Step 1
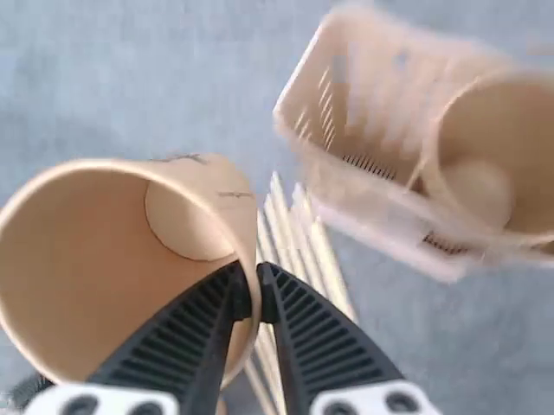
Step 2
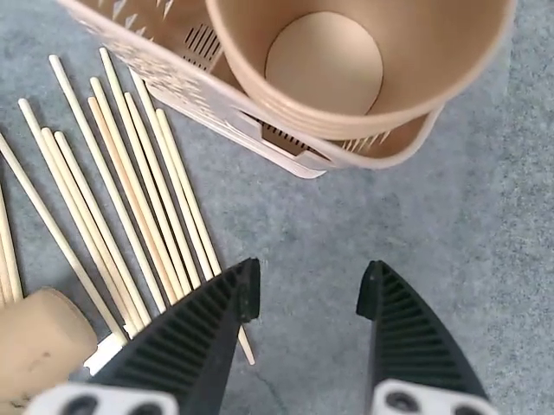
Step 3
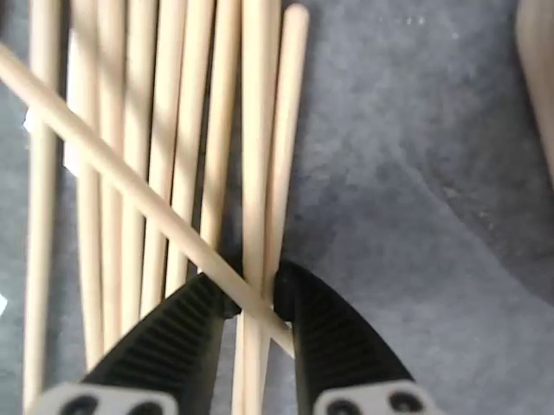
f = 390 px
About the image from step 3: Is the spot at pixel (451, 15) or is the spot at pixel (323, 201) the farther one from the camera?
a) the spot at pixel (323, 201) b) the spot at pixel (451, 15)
a) the spot at pixel (323, 201)
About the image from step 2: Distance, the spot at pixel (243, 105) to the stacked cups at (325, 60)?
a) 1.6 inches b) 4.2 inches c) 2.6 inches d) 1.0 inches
c) 2.6 inches
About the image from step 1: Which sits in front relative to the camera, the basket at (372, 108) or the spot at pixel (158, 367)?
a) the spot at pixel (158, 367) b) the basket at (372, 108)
a) the spot at pixel (158, 367)
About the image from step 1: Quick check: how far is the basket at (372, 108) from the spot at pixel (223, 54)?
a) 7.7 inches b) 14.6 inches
a) 7.7 inches
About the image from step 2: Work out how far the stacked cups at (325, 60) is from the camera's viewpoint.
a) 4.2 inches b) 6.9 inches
b) 6.9 inches
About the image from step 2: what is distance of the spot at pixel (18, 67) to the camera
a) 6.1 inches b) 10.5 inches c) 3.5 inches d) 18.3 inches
b) 10.5 inches
